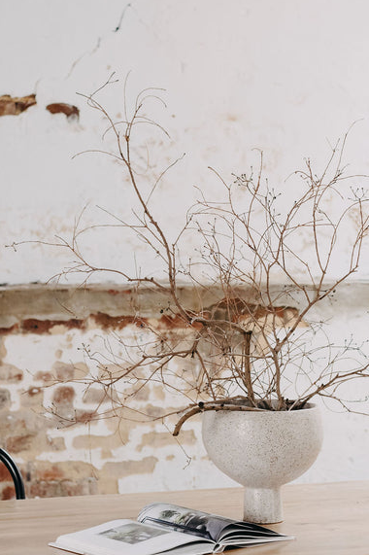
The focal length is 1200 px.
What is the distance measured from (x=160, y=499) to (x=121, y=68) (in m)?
1.97

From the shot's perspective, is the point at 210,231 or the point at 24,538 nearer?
the point at 24,538

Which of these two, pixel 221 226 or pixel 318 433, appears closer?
pixel 318 433

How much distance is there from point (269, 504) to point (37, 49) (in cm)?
231

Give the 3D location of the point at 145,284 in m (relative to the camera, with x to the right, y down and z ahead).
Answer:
(-0.15, 0.03, 4.48)

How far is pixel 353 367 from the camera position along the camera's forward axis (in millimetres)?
4686

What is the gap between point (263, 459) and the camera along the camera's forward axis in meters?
2.71

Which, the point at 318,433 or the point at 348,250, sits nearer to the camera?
the point at 318,433

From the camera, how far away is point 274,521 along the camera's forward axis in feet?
9.18

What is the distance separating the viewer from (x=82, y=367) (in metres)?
4.48

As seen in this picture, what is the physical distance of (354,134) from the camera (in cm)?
481

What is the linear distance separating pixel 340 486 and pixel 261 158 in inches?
70.4

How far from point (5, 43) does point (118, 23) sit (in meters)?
0.44

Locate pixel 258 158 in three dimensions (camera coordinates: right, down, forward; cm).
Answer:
(29, -46, 470)

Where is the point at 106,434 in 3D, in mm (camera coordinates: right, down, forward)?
(-294, 592, 4510)

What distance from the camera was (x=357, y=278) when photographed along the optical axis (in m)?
4.80

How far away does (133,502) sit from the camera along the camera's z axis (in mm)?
3080

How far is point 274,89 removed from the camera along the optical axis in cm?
472

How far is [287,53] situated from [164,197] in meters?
0.76

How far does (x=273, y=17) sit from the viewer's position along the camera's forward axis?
15.5 feet

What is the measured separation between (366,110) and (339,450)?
136cm
